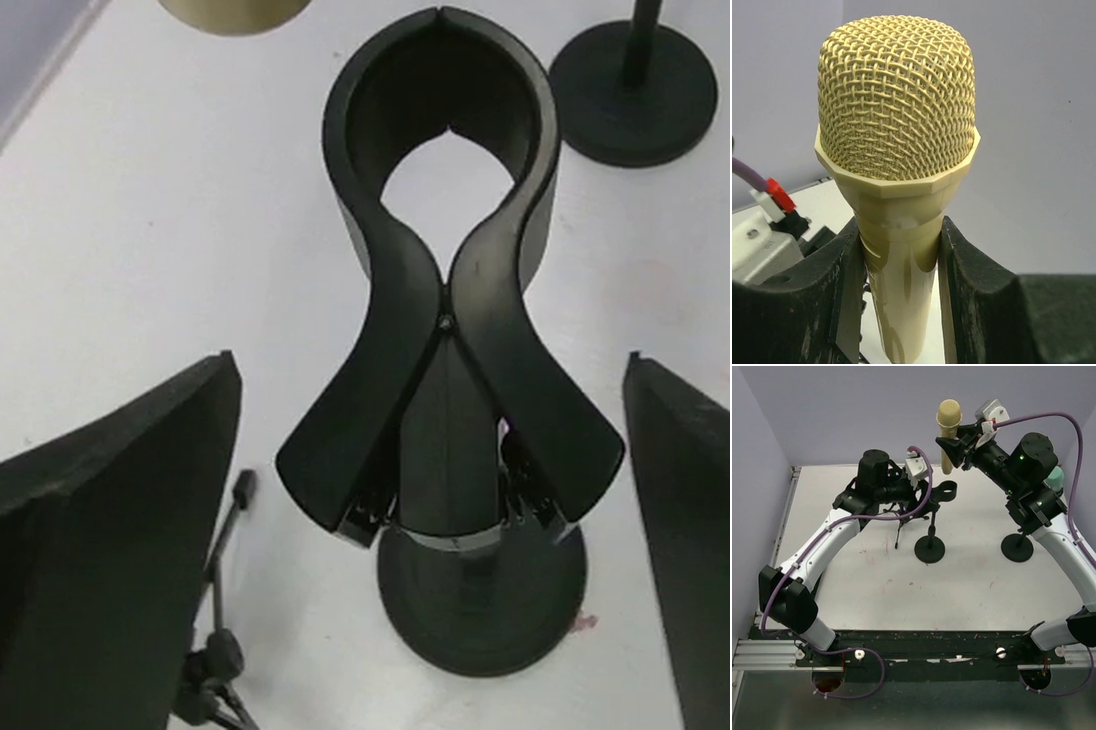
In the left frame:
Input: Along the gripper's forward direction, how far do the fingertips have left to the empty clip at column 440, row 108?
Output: 1.8 inches
